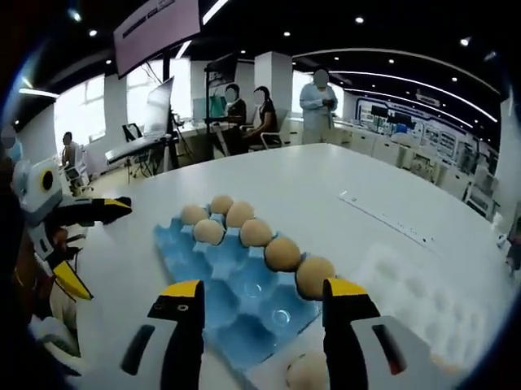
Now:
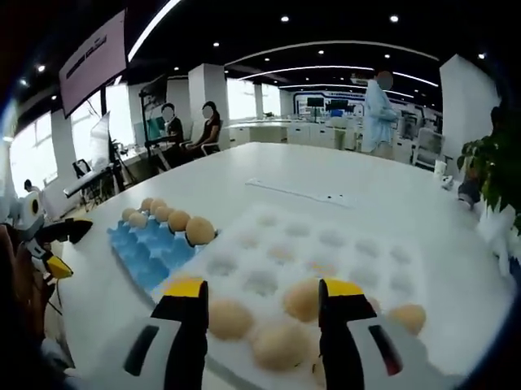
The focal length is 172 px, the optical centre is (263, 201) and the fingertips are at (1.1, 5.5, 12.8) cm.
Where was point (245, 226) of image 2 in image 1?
[368, 274]
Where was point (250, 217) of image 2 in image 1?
[370, 261]
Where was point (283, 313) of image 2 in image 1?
out of view
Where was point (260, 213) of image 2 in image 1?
[379, 257]
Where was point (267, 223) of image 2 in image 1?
[390, 275]
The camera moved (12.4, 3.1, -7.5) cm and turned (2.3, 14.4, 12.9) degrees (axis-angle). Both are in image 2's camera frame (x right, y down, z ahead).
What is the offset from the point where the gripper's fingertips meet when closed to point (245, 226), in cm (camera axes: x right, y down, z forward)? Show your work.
Match in image 1: (368, 274)
Lens distortion: too large to triangulate
Depth ≈ 25.9 cm
Right of the camera = (x - centre x) * depth / focal length = (245 - 263) * 25.9 / 172 = -2.7 cm
Down from the camera = (y - centre y) * depth / focal length = (226 - 201) * 25.9 / 172 = 3.8 cm
From the fingertips = (right, down, depth) - fingertips = (-2.7, 3.8, 25.9) - (1.1, 5.5, 12.8) = (-3.8, -1.7, 13.1) cm
Between the fingers? no
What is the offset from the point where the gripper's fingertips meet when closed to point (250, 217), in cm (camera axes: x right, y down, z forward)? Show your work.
Match in image 1: (370, 261)
Lens distortion: too large to triangulate
Depth ≈ 27.9 cm
Right of the camera = (x - centre x) * depth / focal length = (250 - 263) * 27.9 / 172 = -2.1 cm
Down from the camera = (y - centre y) * depth / focal length = (217 - 201) * 27.9 / 172 = 2.6 cm
From the fingertips = (right, down, depth) - fingertips = (-2.1, 2.6, 27.9) - (1.1, 5.5, 12.8) = (-3.2, -2.9, 15.1) cm
Between the fingers? no
